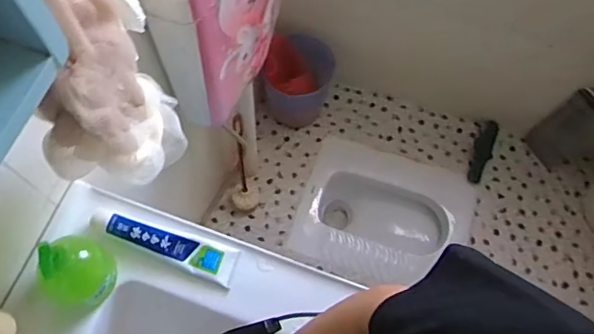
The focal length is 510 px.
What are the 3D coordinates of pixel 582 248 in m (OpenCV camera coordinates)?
(0.799, 0.229, 1.505)

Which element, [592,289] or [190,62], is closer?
[190,62]

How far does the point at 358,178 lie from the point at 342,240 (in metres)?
0.236

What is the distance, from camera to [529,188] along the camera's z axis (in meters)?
1.602

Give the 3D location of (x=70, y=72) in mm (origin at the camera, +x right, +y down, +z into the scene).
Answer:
(-185, -77, 404)

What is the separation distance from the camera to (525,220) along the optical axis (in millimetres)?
1564

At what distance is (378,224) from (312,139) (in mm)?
354

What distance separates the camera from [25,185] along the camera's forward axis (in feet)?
2.223

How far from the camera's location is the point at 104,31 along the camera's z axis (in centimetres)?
45.0

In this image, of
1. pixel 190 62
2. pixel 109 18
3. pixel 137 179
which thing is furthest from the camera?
pixel 190 62

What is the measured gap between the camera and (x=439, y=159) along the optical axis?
164.5 centimetres

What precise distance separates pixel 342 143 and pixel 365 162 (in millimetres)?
98

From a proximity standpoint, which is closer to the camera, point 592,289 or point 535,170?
point 592,289

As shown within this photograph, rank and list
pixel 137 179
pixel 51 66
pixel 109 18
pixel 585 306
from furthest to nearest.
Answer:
pixel 585 306, pixel 137 179, pixel 109 18, pixel 51 66

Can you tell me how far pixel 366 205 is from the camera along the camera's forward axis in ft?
5.623

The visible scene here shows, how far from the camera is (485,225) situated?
1.566 metres

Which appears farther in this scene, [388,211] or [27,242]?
[388,211]

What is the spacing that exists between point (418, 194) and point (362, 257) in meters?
0.295

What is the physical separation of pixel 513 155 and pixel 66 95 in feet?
4.871

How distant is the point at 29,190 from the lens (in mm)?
683

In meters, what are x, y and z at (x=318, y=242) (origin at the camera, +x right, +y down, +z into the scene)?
(0.061, 0.226, 1.553)

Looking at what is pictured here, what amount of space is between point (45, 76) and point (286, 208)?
1257mm

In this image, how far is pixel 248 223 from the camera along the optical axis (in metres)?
1.573
